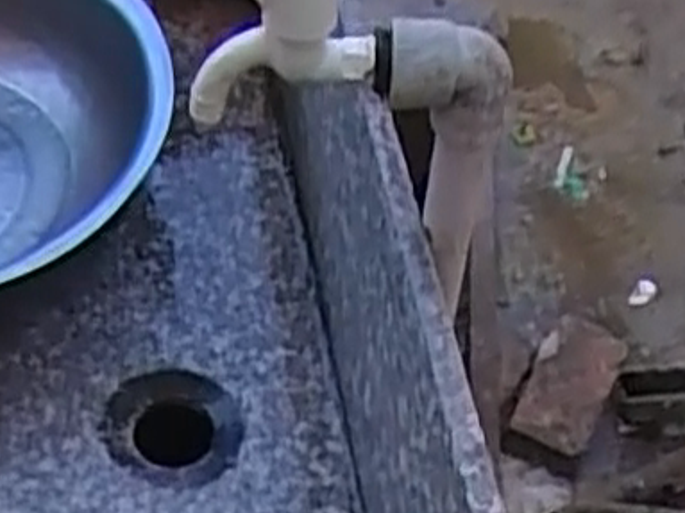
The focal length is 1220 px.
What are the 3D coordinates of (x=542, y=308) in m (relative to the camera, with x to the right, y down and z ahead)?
(0.306, 0.079, 1.893)

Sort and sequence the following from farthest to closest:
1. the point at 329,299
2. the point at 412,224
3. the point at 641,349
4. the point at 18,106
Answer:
1. the point at 641,349
2. the point at 18,106
3. the point at 329,299
4. the point at 412,224

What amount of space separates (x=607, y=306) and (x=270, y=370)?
3.582ft

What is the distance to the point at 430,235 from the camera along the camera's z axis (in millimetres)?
613

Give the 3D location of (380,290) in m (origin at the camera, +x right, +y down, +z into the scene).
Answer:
(0.020, 0.018, 0.646)

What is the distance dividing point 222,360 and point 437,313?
25.1 centimetres

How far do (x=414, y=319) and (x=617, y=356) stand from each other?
1.23 meters

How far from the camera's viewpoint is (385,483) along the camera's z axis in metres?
0.67

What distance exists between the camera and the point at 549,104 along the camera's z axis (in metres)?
2.28

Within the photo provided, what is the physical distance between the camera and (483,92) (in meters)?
0.53

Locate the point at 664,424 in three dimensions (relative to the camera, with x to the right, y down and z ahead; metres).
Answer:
(0.434, 0.227, 1.686)

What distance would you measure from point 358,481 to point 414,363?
16.5cm

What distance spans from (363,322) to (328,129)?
0.481 ft

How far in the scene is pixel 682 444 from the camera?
5.515 feet

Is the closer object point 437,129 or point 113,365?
point 437,129

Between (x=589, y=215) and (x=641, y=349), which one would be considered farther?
(x=589, y=215)

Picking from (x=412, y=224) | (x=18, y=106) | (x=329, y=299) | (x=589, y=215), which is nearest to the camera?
(x=412, y=224)

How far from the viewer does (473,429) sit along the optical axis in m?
0.53

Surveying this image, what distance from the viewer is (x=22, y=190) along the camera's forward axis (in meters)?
0.89

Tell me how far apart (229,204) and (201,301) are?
0.299ft

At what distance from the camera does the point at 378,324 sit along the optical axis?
0.66 meters

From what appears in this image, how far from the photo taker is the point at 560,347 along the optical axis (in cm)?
176.4

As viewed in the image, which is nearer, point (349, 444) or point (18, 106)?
point (349, 444)
